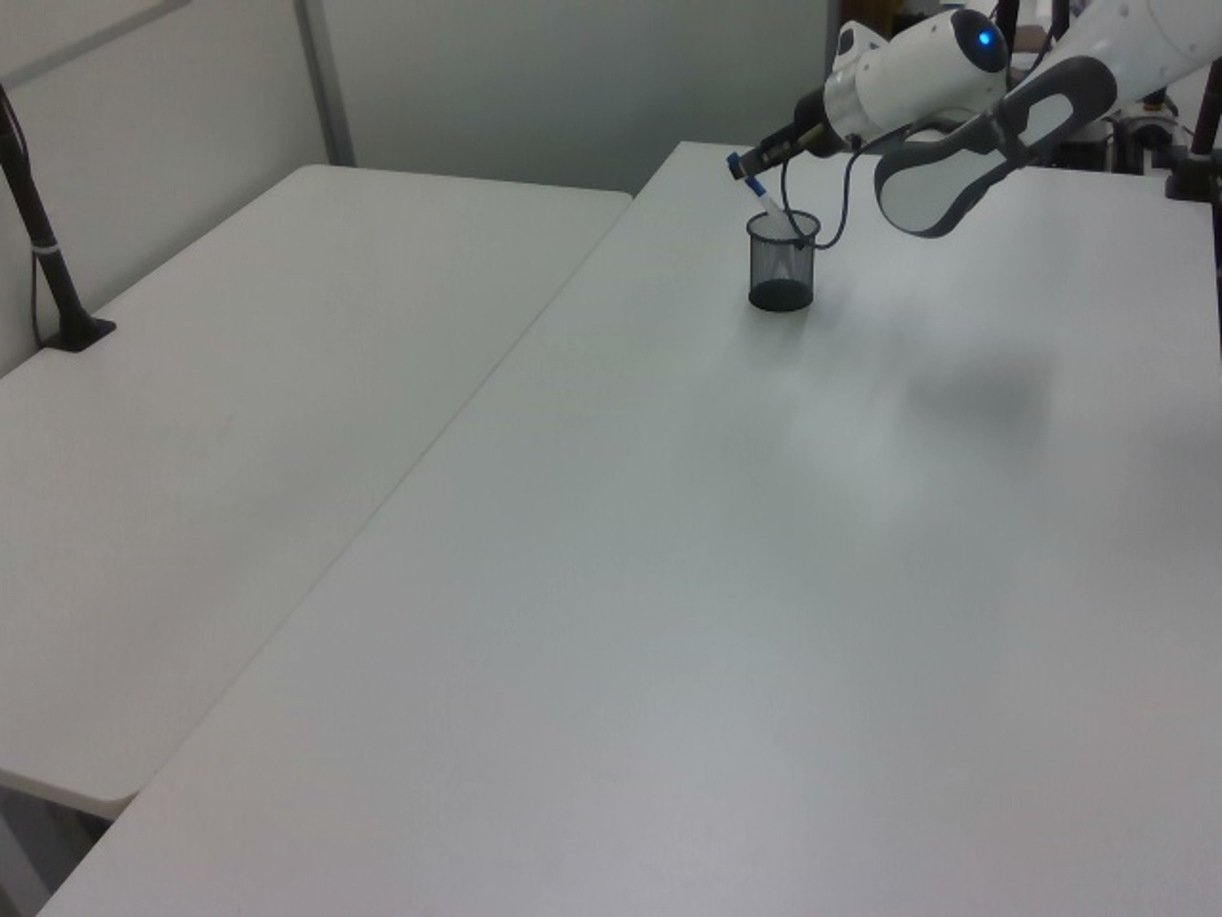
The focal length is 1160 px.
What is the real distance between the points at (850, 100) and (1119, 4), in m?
0.29
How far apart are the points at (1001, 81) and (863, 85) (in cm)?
13.6
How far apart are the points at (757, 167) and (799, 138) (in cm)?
6.0
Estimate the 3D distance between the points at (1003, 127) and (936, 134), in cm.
9.6
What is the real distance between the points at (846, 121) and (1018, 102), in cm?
22.6
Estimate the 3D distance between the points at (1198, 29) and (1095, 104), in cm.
9.4
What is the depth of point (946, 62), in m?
1.12
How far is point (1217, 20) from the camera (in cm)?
94.2
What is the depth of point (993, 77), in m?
1.13
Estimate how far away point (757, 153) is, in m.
1.31
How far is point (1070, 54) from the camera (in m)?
1.01
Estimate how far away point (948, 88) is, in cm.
114.4
